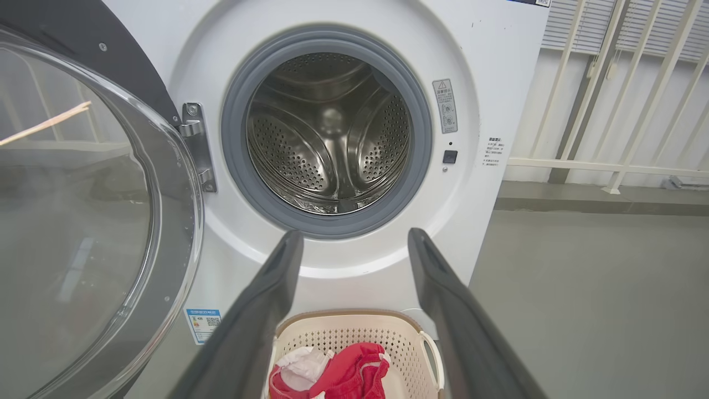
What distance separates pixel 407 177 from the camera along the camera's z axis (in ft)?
1.50

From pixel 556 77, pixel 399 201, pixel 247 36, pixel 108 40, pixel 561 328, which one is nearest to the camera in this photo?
pixel 108 40

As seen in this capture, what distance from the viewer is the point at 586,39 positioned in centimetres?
105.2

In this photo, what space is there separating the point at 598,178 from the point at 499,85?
56.95 inches

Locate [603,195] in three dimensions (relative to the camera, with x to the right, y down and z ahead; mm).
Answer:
(1278, -85, 1353)

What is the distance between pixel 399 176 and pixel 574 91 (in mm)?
1260

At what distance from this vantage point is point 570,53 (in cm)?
111.5

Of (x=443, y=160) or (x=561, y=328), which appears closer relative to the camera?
(x=443, y=160)

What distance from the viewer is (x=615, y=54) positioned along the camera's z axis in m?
1.07

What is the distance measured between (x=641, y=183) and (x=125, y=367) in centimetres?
203.7

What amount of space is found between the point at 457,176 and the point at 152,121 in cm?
41.4

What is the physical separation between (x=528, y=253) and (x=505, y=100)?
35.69 inches

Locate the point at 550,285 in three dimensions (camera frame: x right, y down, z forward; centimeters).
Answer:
(66.6, 25.3, 91.0)

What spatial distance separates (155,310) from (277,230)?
0.23 metres

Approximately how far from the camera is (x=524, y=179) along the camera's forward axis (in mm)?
1409

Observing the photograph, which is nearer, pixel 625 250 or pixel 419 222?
pixel 419 222

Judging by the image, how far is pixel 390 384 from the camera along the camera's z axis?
1.782 ft

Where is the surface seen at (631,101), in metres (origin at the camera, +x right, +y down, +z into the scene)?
(1.246, -0.501, 1.158)

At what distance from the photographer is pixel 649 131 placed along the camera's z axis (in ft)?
3.93

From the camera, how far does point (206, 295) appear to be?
52.4 cm

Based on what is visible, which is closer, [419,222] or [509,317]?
[419,222]

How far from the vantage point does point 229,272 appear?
0.50 metres

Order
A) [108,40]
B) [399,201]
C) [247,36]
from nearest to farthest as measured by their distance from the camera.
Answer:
[108,40]
[247,36]
[399,201]
